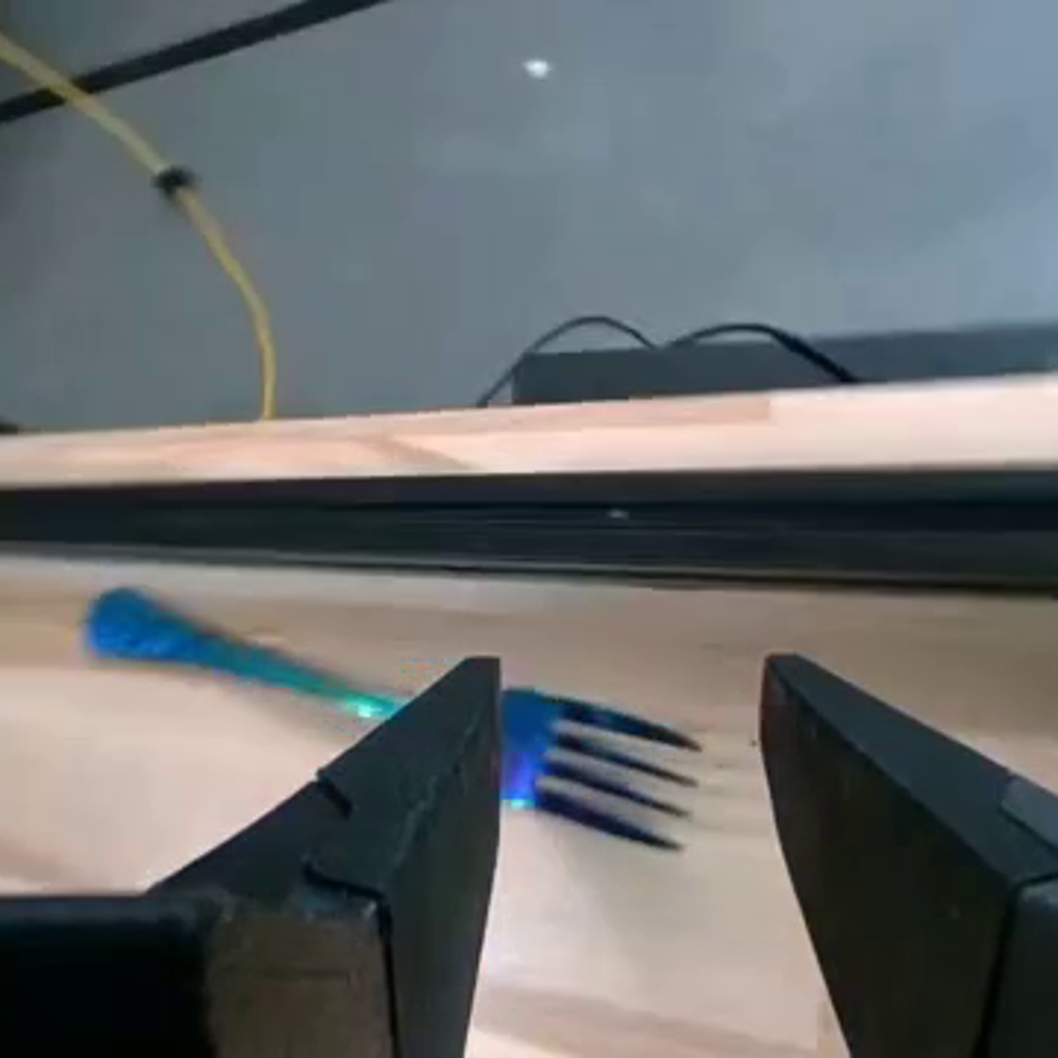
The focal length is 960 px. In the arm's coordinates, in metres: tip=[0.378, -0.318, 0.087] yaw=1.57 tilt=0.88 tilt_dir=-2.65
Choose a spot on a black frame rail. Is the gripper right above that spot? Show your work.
Black frame rail: at (621, 527)
Where the gripper would land: (834, 785)
Error right in the image ≈ -0.034 m
Error up in the image ≈ 0.052 m
Image right, in the arm's axes = (cos(yaw), sin(yaw)) = (cos(1.57), sin(1.57)) = (0.001, 1.000)
Image up, in the arm's axes = (-sin(yaw), cos(yaw)) = (-1.000, 0.001)
Move = error right * image right + error up * image up = -0.034 * (0.001, 1.000) + 0.052 * (-1.000, 0.001) = (-0.052, -0.034) m
Goal = tip + move = (0.378, -0.318) + (-0.052, -0.034) = (0.326, -0.352) m
Distance to move = sqrt((-0.052)^2 + (-0.034)^2) = 0.062 m
Lined up (within 0.02 m)? 0.062 >= 0.02, so no
